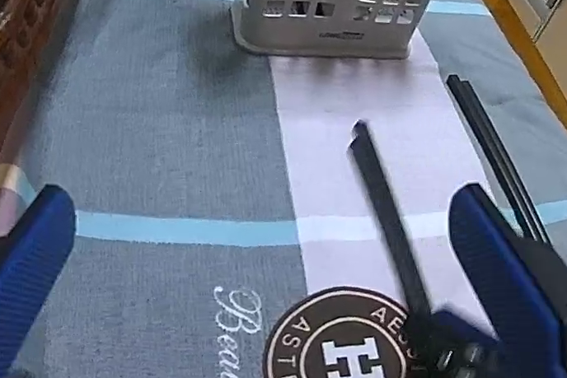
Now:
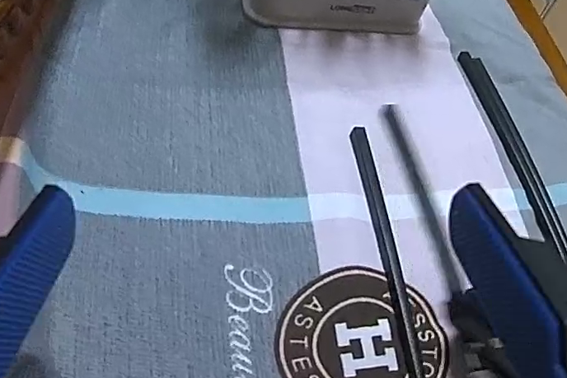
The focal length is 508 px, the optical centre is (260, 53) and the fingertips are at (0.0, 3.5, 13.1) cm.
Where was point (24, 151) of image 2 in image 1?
[20, 177]
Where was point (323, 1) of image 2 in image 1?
[312, 28]
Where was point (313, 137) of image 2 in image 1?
[302, 161]
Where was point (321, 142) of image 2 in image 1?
[310, 167]
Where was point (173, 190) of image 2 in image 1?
[162, 214]
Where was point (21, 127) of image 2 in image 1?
[17, 154]
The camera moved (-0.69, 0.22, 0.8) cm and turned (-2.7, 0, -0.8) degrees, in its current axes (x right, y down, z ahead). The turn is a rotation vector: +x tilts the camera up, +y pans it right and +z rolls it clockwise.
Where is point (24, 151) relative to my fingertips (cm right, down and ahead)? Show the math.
Match in image 1: (20, 177)
Lens distortion: too large to triangulate
Depth by eye ≈ 20.7 cm
Right of the camera ≈ -10.6 cm
Down from the camera ≈ 4.4 cm
From the fingertips = (right, down, depth) - fingertips = (-10.6, 4.4, 20.7) - (0.0, 3.5, 13.1) = (-10.6, 0.9, 7.6) cm
Would closing now pinch that exact spot? no
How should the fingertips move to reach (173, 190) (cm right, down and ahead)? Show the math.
Match in image 1: (162, 214)
Lens distortion: too large to triangulate
Depth by eye ≈ 24.0 cm
Right of the camera ≈ -4.3 cm
Down from the camera ≈ 6.7 cm
From the fingertips = (right, down, depth) - fingertips = (-4.3, 6.7, 24.0) - (0.0, 3.5, 13.1) = (-4.3, 3.2, 10.9) cm
Would closing now pinch that exact spot? no
